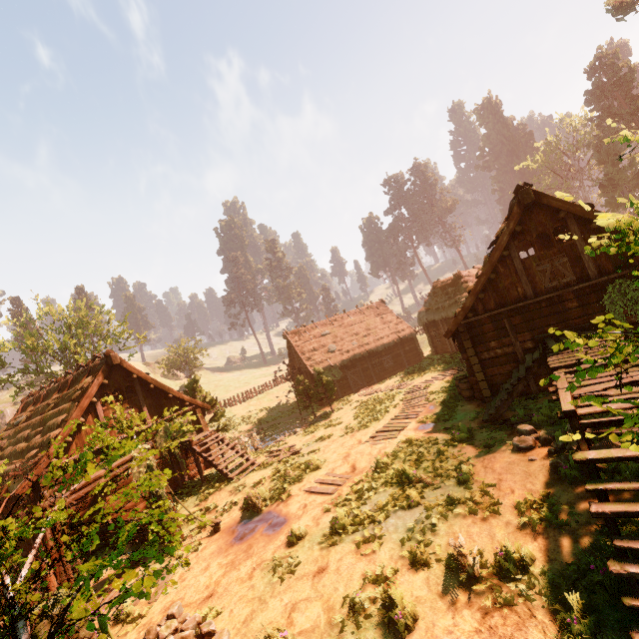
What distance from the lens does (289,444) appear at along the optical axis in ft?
61.1

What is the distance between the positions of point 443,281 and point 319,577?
26.1 meters

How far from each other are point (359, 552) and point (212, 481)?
10.7 meters

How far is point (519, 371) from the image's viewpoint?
11.6 m

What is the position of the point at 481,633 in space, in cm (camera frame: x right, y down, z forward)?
(250, 484, 492)

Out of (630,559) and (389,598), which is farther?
(389,598)

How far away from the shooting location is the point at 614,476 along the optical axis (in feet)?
20.6

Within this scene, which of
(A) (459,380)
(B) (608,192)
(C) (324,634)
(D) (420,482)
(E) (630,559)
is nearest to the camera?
(E) (630,559)

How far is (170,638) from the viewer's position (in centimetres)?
668

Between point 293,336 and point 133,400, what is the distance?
1800 centimetres

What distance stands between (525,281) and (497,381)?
4357mm

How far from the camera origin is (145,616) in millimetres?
7973

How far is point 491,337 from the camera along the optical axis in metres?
13.6

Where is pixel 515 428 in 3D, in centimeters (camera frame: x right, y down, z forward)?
(630, 351, 1027)

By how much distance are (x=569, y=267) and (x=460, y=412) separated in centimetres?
722

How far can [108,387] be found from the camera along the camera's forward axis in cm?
1641

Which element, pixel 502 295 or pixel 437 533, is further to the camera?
pixel 502 295

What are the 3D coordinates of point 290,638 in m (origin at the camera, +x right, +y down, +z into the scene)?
(-0.53, 5.73, 5.74)

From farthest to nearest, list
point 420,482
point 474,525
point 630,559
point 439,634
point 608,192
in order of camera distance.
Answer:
point 608,192 > point 420,482 > point 474,525 > point 439,634 > point 630,559

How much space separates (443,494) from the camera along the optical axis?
833 cm

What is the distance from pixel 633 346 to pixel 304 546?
840 cm

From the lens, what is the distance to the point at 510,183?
7569 centimetres
